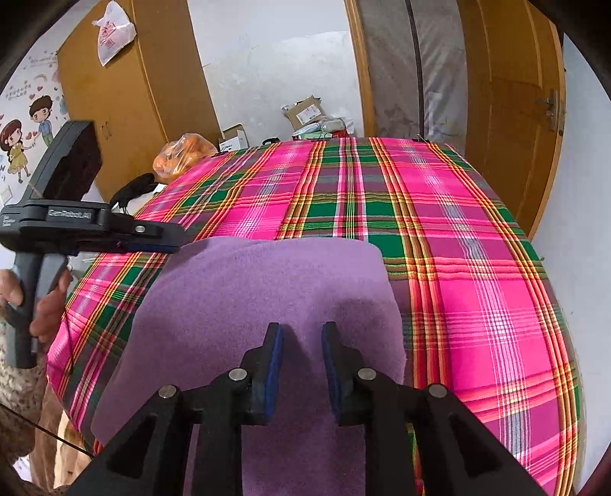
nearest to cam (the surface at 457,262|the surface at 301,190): surface at 457,262
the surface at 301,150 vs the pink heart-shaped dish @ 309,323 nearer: No pink heart-shaped dish visible.
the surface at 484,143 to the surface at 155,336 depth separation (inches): 34
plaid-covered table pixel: 458,237
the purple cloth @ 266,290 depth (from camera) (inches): 6
